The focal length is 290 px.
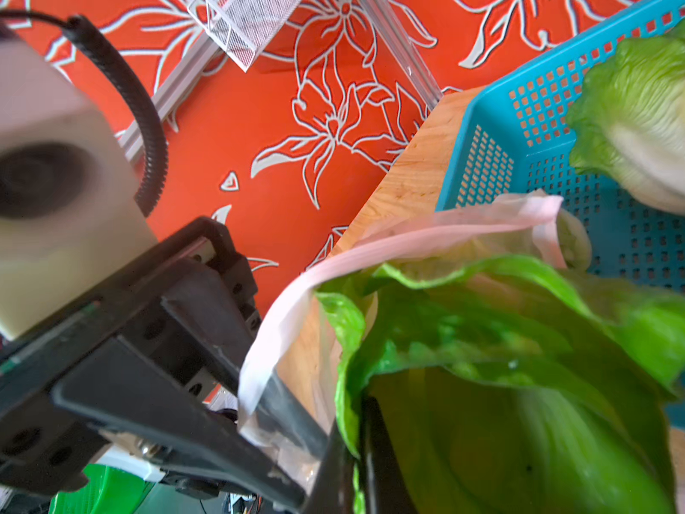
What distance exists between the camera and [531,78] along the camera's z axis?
1.092 feet

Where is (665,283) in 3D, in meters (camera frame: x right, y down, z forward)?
(0.264, 0.021, 0.219)

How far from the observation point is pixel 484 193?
348 mm

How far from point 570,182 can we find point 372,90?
500 mm

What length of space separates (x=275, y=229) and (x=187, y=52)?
347 millimetres

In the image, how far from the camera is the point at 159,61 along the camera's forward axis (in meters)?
0.527

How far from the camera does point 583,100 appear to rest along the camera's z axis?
0.944ft

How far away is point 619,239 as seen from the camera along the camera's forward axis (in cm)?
25.9

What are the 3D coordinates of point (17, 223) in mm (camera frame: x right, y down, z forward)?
(-84, -8, 80)

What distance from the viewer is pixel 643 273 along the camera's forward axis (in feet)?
0.763

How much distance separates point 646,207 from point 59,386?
16.50 inches

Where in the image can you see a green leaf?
[513,355]

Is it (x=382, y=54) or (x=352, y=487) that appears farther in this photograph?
(x=382, y=54)

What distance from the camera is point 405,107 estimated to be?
721 mm

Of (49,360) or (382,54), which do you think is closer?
(49,360)

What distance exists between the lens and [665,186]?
0.200 m

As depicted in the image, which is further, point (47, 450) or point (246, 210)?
point (246, 210)

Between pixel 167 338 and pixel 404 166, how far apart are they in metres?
0.608
